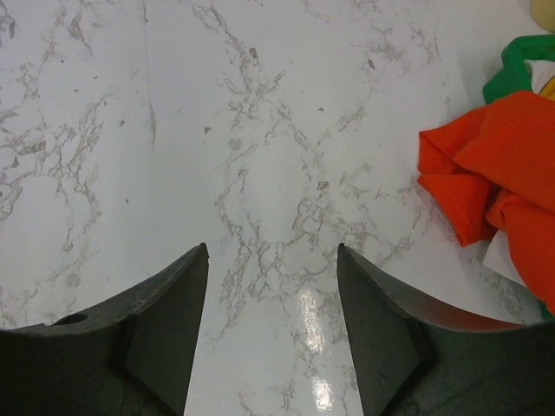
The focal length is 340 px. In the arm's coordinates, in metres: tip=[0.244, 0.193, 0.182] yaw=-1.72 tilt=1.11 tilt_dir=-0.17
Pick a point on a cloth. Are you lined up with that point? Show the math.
Cloth: pixel (486, 165)
Spot straight below the gripper: (268, 275)
Error right in the image: about 0.191 m
Error up in the image: about 0.090 m
Image right, in the arm's axes = (cos(yaw), sin(yaw)) = (cos(-1.72), sin(-1.72)) = (-0.149, -0.989)
Image up, in the arm's axes = (-sin(yaw), cos(yaw)) = (0.989, -0.149)
Move = error right * image right + error up * image up = 0.191 * (-0.149, -0.989) + 0.090 * (0.989, -0.149) = (0.061, -0.202) m
Goal = tip + move = (0.244, 0.193) + (0.061, -0.202) = (0.305, -0.009) m
Length of the move = sqrt(0.061^2 + (-0.202)^2) = 0.211 m
Lined up (within 0.02 m)? 0.211 >= 0.02, so no
